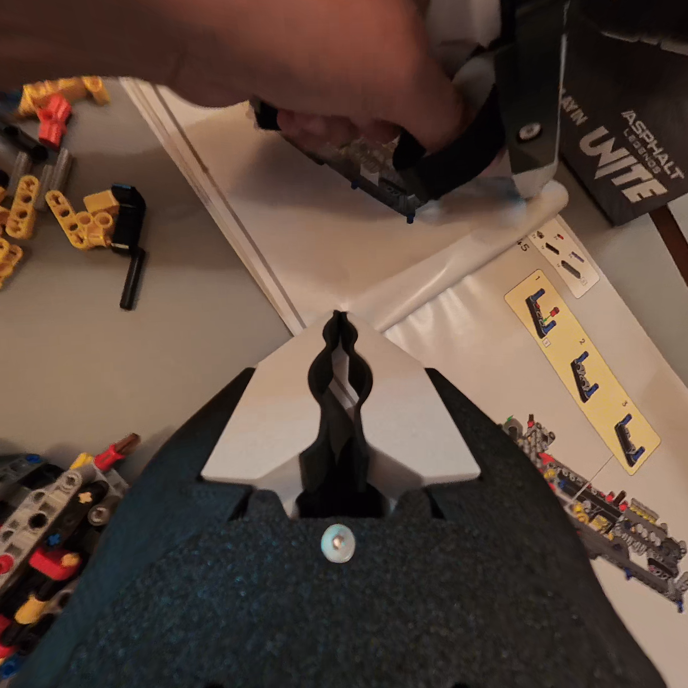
How far would I have to move to get from the surface at (35, 605) to the surface at (645, 555) in a straight line, in centimetres? Return JSON. Answer: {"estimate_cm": 29.2}
I'd like the distance from the camera to the surface at (638, 578). Measure in centimetres. Return JSON. Answer: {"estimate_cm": 16.6}
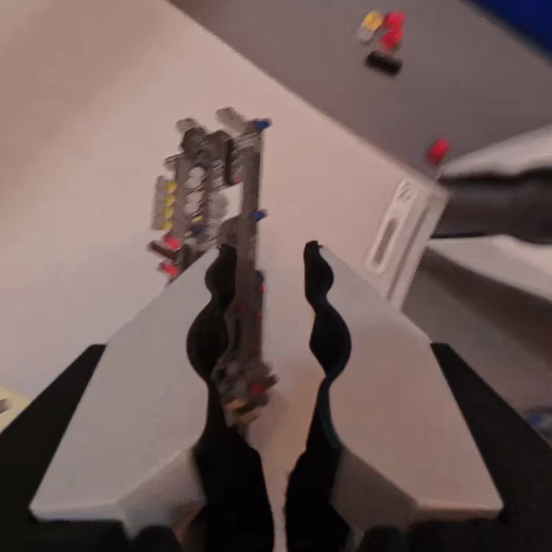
How far would I have to move to get from the surface at (123, 320) to the surface at (186, 418) in a straight line, in centimetres? Return JSON. Answer: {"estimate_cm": 8.0}
I'd like the distance from the camera to the surface at (294, 463). Measure in centimetres. Return JSON. Answer: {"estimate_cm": 15.8}
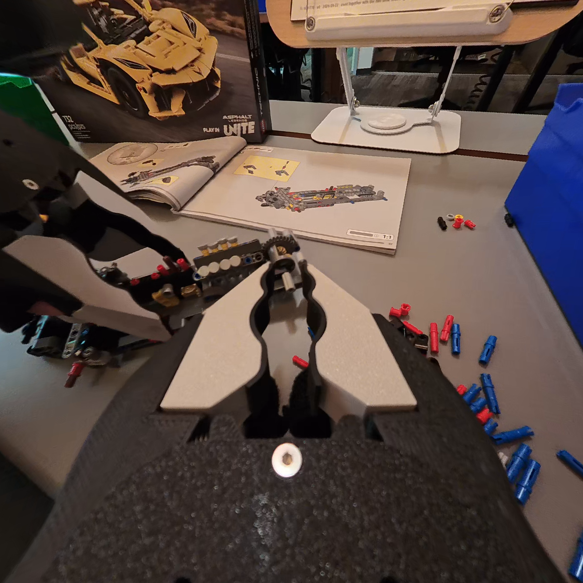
How far would I have to move to get from the surface at (188, 438) to the surface at (184, 453) in a straight line, in centimetres? Return JSON. Answer: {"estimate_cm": 0.7}
I'd like the distance from the camera to the surface at (184, 453). Measure in centimetres. Return JSON. Answer: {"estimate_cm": 5.1}
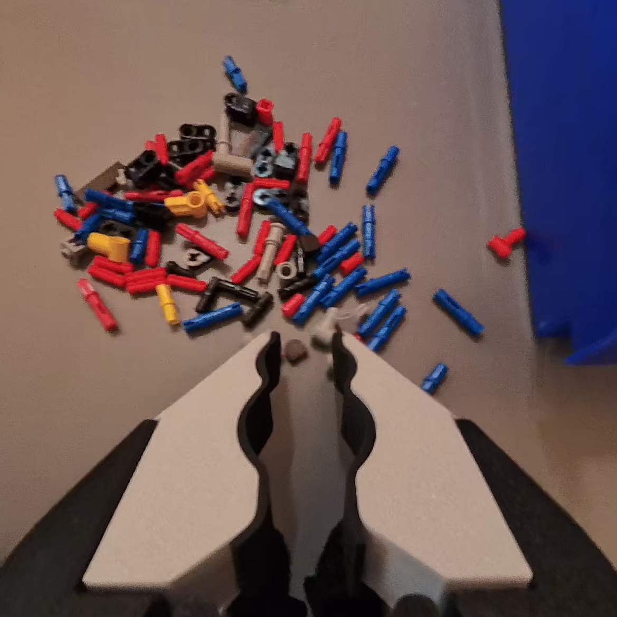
How far would I have to move to get from the surface at (222, 193) to the surface at (316, 557) in a straight line, in centimetres? Return JSON. Answer: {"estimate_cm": 15.3}
I'd like the distance from the camera to the surface at (143, 445). Measure in centimetres. Return JSON. Answer: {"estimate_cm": 8.4}
